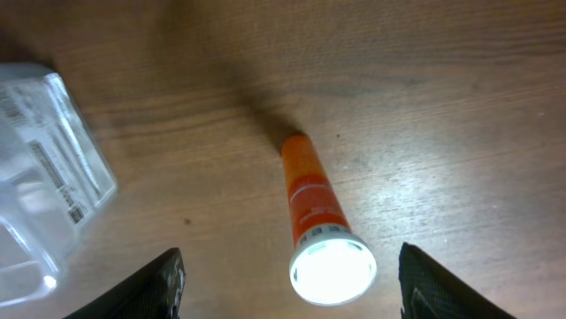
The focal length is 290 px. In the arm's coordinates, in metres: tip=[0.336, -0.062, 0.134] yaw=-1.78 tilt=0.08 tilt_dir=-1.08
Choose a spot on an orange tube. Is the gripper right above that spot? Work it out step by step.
Orange tube: at (309, 195)
Where the gripper would land: (269, 134)
Offset right in the image ≈ 0.018 m
Offset up in the image ≈ -0.003 m
Image right, in the arm's axes = (cos(yaw), sin(yaw)) = (cos(-1.78), sin(-1.78)) = (-0.208, -0.978)
Image up, in the arm's axes = (-sin(yaw), cos(yaw)) = (0.978, -0.208)
Move = offset right · image right + offset up · image up = 0.018 · (-0.208, -0.978) + (-0.003) · (0.978, -0.208) = (-0.007, -0.017) m
New position = tip + move = (0.336, -0.062) + (-0.007, -0.017) = (0.329, -0.079) m
Length of the move = √((-0.007)² + (-0.017)²) = 0.018 m
Lined up (within 0.02 m)? 0.018 < 0.02, so yes
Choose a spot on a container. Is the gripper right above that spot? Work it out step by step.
Container: at (44, 177)
Where the gripper would land: (269, 134)
Offset right in the image ≈ -0.132 m
Offset up in the image ≈ -0.005 m
Image right, in the arm's axes = (cos(yaw), sin(yaw)) = (cos(-1.78), sin(-1.78)) = (-0.208, -0.978)
Image up, in the arm's axes = (-sin(yaw), cos(yaw)) = (0.978, -0.208)
Move = offset right · image right + offset up · image up = -0.132 · (-0.208, -0.978) + (-0.005) · (0.978, -0.208) = (0.023, 0.130) m
New position = tip + move = (0.336, -0.062) + (0.023, 0.130) = (0.359, 0.068) m
Length of the move = √(0.023² + 0.130²) = 0.132 m
Lined up (within 0.02 m)? 0.132 ≥ 0.02, so no
